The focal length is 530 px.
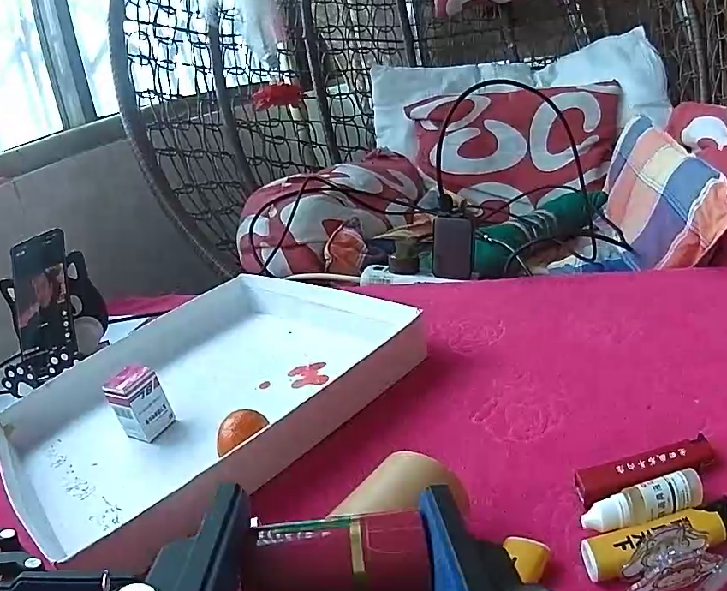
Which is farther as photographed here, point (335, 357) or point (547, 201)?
point (547, 201)

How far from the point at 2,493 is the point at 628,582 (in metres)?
0.443

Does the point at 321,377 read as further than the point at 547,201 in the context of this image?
No

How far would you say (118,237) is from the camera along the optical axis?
0.815 m

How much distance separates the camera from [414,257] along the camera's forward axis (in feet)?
1.873

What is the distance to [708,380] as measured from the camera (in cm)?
28.5

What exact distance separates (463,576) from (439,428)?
0.244 meters

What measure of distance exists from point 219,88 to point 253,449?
2.319 feet

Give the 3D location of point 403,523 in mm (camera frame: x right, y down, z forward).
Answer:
(9, 49, 106)

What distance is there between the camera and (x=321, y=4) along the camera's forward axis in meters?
0.942

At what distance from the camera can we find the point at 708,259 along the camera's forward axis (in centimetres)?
41.5

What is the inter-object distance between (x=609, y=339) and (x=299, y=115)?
751 millimetres

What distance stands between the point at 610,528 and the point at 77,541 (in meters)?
0.311

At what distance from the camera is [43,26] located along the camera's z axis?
2.559ft

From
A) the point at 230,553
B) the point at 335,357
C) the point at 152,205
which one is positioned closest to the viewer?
the point at 230,553

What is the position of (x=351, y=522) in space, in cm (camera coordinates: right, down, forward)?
(-0.2, 4.9, 10.7)

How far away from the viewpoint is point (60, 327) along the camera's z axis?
49.0 cm

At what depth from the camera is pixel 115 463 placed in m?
0.350

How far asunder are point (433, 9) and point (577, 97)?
0.368 m

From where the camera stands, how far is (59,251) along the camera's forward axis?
1.674ft

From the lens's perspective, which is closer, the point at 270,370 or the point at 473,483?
the point at 473,483

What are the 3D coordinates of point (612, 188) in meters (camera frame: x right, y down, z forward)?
(0.341, -0.154, 0.660)

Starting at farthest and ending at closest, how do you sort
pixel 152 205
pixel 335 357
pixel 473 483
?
pixel 152 205, pixel 335 357, pixel 473 483
